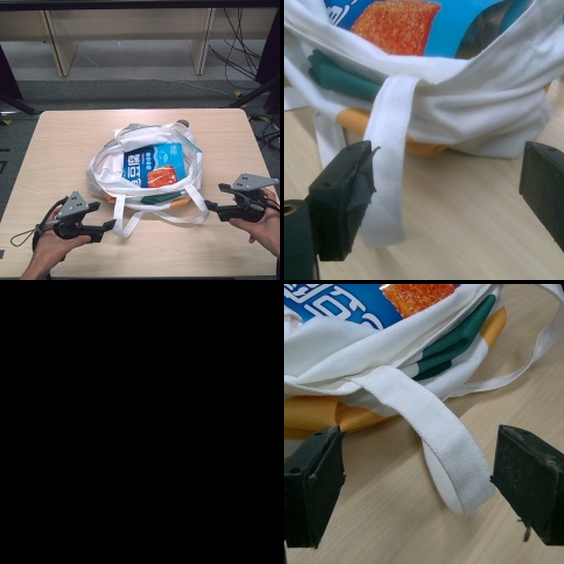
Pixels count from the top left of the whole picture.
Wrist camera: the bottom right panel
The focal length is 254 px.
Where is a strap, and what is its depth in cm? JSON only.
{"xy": [443, 444], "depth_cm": 12.6}
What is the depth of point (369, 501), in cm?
17.9
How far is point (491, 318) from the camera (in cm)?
24.5
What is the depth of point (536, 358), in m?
0.282
